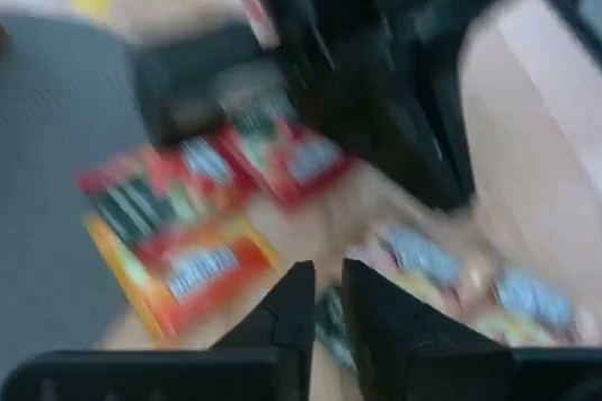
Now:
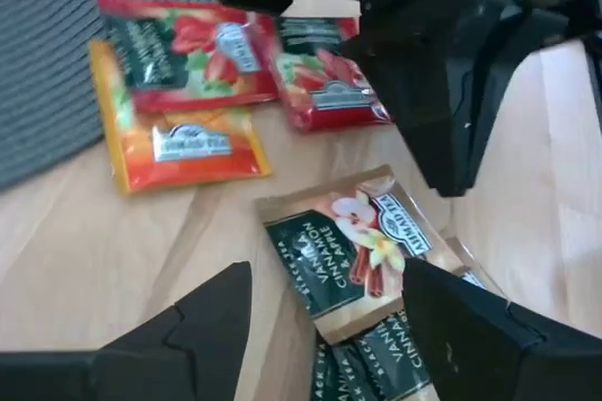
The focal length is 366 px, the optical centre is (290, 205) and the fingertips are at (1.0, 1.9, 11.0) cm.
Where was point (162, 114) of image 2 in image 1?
[168, 256]
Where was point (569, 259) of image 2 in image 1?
out of view
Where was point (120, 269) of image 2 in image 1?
out of view
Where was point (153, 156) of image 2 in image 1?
[175, 300]
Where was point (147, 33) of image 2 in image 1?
[127, 192]
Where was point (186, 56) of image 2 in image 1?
[167, 196]
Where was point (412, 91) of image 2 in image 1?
[371, 138]
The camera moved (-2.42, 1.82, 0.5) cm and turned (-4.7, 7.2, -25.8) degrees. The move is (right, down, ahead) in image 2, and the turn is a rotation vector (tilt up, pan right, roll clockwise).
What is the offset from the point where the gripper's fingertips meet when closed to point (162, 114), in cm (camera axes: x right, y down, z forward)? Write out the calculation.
In image 1: (168, 256)
Lens distortion: small
Without the rotation = (168, 256) rotated by (4.7, -7.2, 25.8) degrees = (112, 157)
Parallax in x = 112 - 162 = -50 px
Pixels from centre = 112 - 290 = -178 px
Depth = (focal length × move right - pixels from centre × move ahead) / parallax = (366 × (-2.42) - (-178) × 0.5) / (-50) = (-885.72 - (-89)) / (-50) = -796.72 / (-50) = 15.9 cm
Right of the camera = (x - centre x) × depth / focal length = (162 - 290) × 15.9 / 366 = -5.6 cm
Down from the camera = (y - centre y) × depth / focal length = (114 - 205) × 15.9 / 366 = -4.0 cm
From the fingertips = (right, down, depth) - fingertips = (-5.6, -4.0, 15.9) - (1.0, 1.9, 11.0) = (-6.6, -5.9, 4.9) cm
If I closed now, would that point be between the fingertips? no
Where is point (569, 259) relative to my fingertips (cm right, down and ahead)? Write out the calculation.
In image 1: out of view, so can't triangulate
Depth ≈ 19.4 cm
Right of the camera ≈ 15.0 cm
Down from the camera ≈ 2.9 cm
From the fingertips = (right, down, depth) - fingertips = (15.0, 2.9, 19.4) - (1.0, 1.9, 11.0) = (14.0, 1.0, 8.4) cm
If I closed now, would that point be between the fingertips? no
